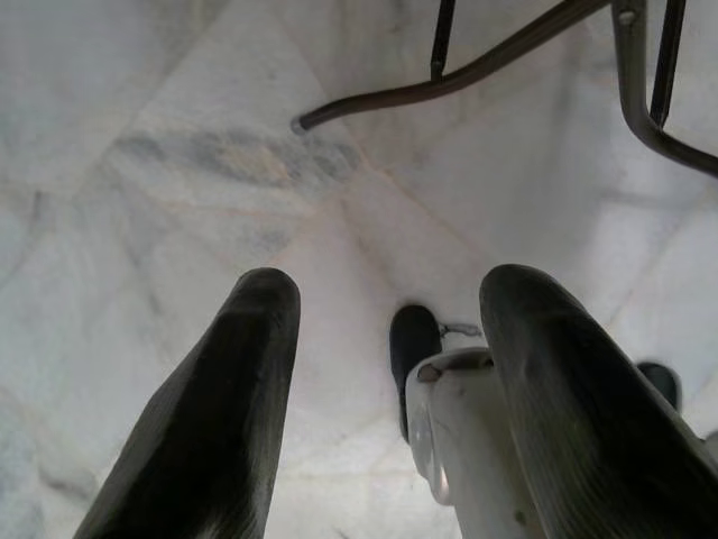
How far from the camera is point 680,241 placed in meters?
0.629

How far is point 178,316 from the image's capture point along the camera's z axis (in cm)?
67.5

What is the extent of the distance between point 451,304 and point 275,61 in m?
0.436

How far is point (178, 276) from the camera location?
2.217 feet

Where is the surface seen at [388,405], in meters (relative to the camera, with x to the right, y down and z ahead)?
(0.037, 0.195, 0.648)

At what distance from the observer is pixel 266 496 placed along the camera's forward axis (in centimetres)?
7.0

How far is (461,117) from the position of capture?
25.51 inches

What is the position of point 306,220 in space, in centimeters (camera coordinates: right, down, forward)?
(-8.0, -6.8, 66.1)

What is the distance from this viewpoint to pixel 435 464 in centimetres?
23.7

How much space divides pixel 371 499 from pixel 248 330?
659mm

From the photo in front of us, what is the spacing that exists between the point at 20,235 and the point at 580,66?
865 millimetres

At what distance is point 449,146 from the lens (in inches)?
25.54

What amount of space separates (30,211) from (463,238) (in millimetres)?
657

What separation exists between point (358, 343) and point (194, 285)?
0.255 m

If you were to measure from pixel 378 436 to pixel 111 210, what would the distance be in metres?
0.518

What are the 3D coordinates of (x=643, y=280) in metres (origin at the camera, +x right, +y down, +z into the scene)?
(0.390, 0.017, 0.634)

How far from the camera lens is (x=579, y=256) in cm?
63.9

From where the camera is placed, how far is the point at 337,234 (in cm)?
65.8
